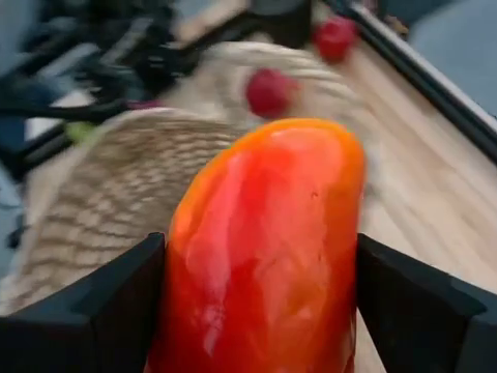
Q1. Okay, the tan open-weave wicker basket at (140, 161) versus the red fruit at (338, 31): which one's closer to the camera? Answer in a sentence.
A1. The nearer one is the tan open-weave wicker basket.

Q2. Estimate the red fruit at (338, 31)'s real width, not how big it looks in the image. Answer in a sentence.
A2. I'd estimate 5.7 centimeters.

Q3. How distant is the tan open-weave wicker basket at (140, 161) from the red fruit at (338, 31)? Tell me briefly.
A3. roughly 36.2 centimeters

